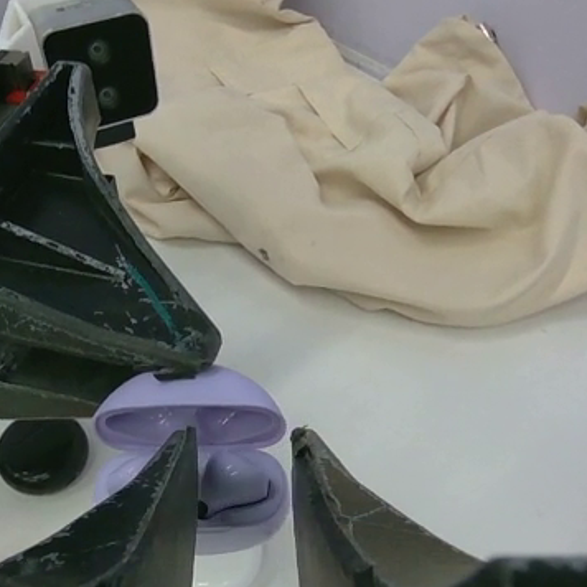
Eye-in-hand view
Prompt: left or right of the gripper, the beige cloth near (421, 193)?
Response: right

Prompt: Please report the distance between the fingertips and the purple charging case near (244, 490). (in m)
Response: 0.012

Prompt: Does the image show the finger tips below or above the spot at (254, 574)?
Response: above

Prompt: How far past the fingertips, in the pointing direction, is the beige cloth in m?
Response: 0.282

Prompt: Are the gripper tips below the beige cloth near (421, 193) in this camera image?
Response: yes

